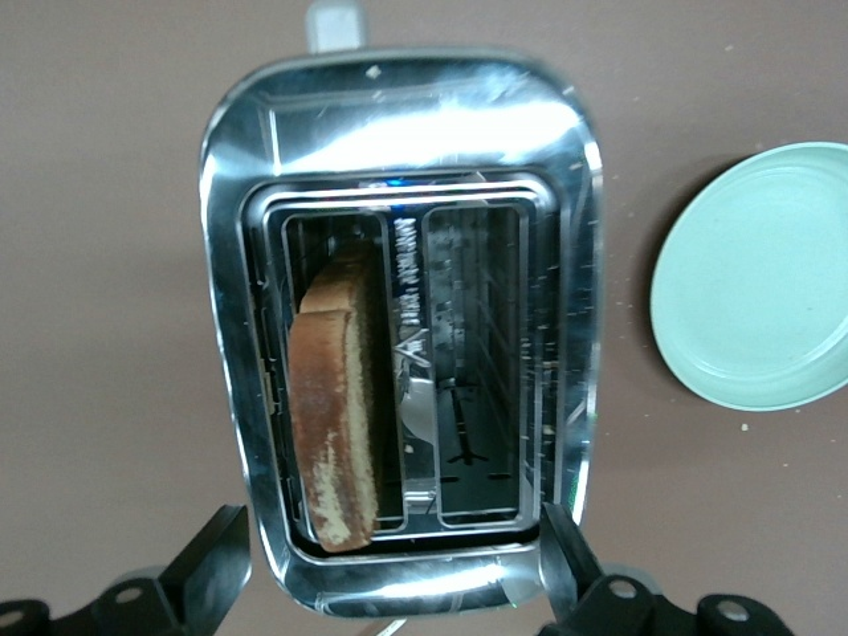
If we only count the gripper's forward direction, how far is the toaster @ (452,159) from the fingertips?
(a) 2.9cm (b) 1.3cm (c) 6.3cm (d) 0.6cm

(a) 2.9cm

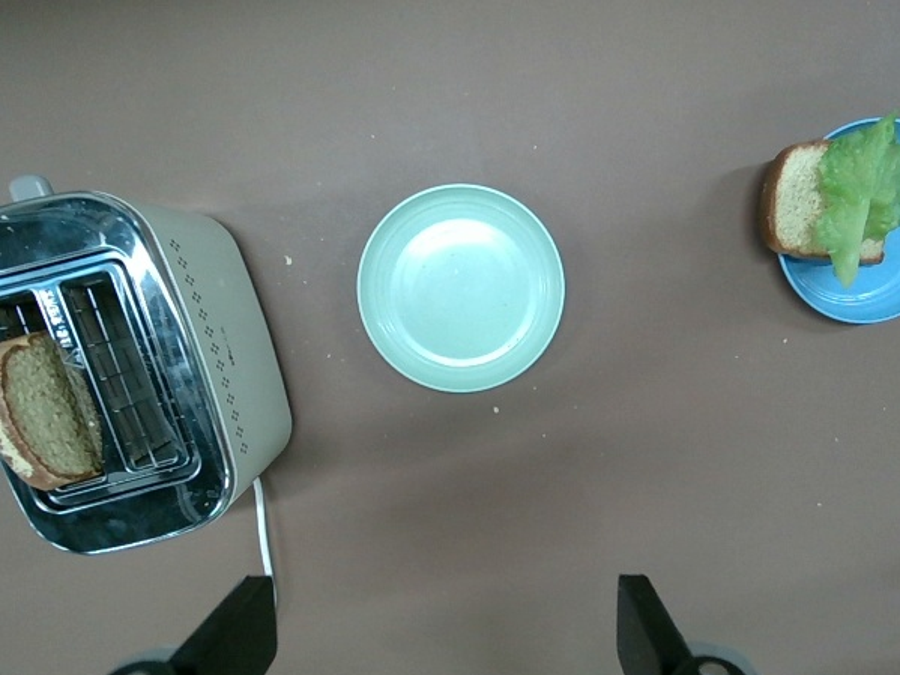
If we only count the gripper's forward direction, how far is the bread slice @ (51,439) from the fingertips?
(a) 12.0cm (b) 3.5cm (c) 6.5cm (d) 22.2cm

(d) 22.2cm

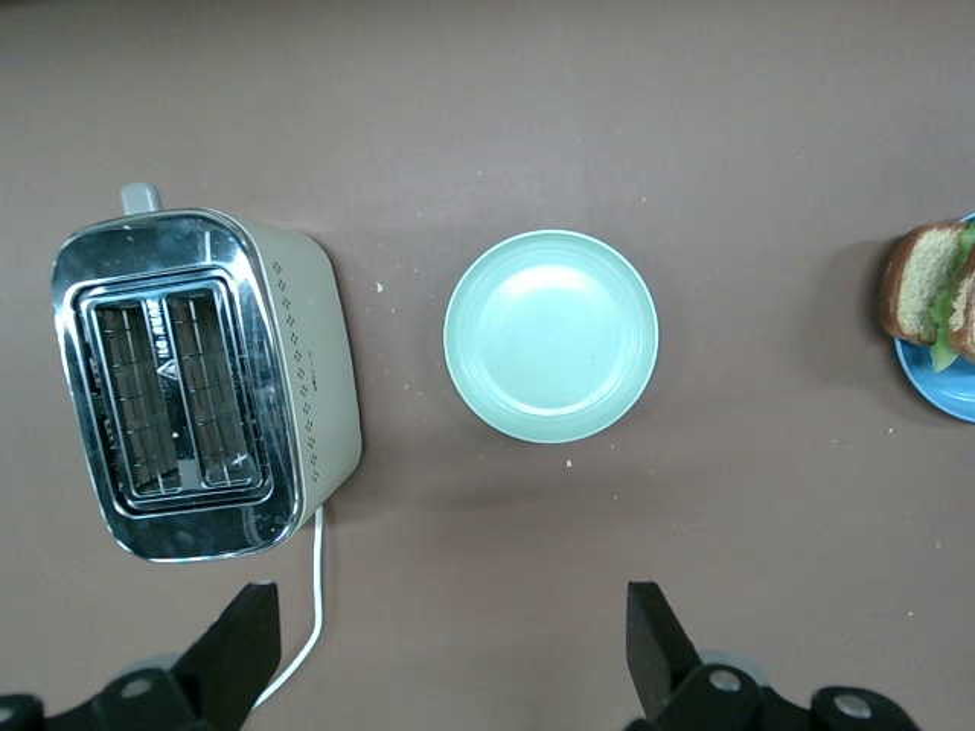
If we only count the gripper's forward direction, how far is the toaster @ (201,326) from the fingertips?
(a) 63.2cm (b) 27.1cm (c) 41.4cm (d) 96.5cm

(b) 27.1cm

